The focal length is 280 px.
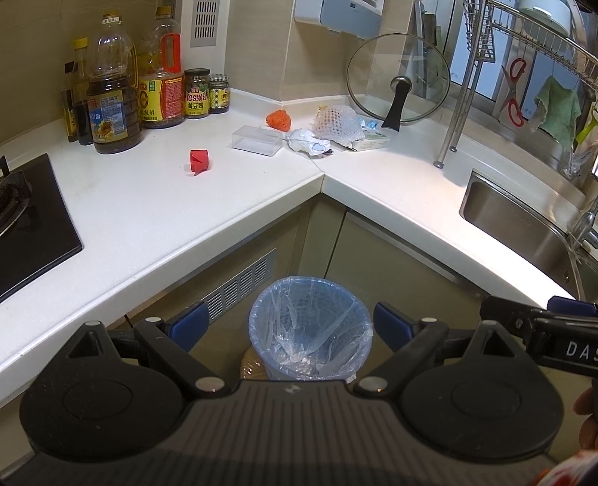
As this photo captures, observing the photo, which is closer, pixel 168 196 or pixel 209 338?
pixel 168 196

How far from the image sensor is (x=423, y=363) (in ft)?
0.234

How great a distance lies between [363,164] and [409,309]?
300 millimetres

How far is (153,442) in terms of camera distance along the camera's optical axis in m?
0.038

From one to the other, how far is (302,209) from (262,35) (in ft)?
1.440

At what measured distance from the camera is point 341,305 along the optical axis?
0.591 m

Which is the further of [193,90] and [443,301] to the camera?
[193,90]

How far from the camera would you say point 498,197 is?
0.650m

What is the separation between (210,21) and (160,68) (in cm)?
21.7

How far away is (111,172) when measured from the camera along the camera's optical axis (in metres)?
0.400

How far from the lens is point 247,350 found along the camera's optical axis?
2.093 feet

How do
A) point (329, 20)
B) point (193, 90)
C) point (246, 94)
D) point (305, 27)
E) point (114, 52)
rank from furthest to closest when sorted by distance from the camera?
point (246, 94) → point (193, 90) → point (305, 27) → point (329, 20) → point (114, 52)

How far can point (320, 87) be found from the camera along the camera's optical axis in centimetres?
68.5

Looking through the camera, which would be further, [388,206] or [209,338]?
[209,338]

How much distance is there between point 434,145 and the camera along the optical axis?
73.5 centimetres

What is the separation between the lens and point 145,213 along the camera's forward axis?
1.089 ft

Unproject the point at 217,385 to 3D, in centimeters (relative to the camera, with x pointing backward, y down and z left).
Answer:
(-6.0, 3.6, 1.8)

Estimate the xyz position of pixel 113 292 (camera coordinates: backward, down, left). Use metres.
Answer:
(-0.234, 0.056, 0.178)

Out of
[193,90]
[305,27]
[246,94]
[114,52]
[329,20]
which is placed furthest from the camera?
[246,94]

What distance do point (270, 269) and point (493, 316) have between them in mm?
443

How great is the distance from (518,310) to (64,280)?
15.60 inches

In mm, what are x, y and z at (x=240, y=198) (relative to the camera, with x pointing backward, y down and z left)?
(-382, -54, 72)

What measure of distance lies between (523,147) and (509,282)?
2.105 feet
